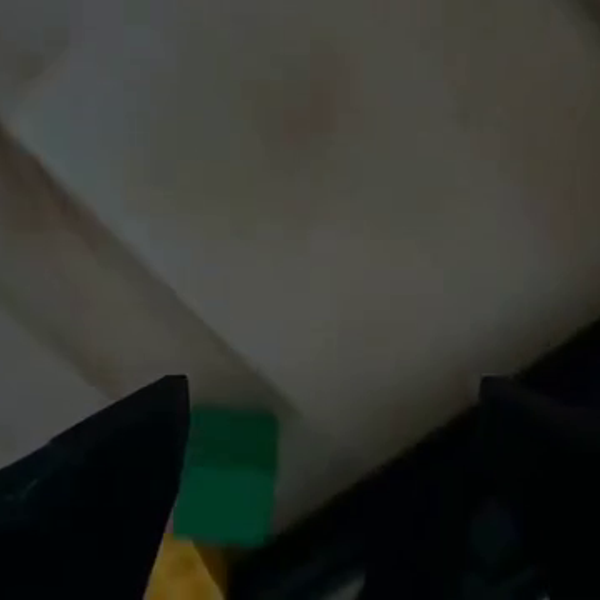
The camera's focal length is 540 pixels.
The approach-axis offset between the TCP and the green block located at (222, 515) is 4 cm.
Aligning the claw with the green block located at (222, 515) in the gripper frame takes 3 cm to the left and 7 cm down.
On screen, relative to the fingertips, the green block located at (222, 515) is lower.
